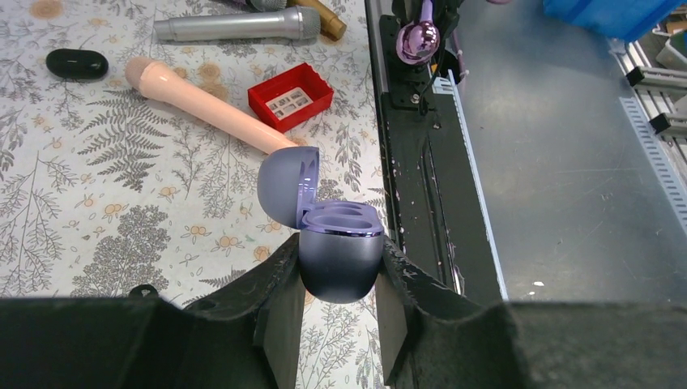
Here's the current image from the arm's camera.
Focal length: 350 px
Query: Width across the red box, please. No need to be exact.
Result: 75 mm
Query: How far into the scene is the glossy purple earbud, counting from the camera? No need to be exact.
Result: 144 mm
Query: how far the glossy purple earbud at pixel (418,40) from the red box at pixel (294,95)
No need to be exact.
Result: 382 mm
